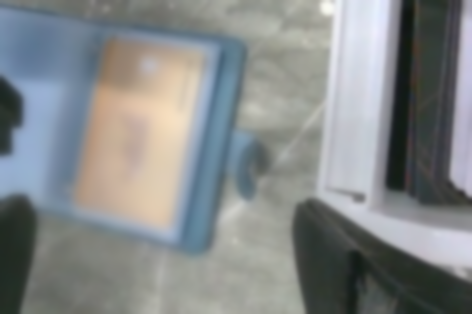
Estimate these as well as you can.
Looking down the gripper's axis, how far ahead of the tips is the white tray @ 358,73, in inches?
2.9
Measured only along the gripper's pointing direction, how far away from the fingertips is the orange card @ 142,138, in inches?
3.6
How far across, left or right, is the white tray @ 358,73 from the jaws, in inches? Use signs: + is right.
+2.7
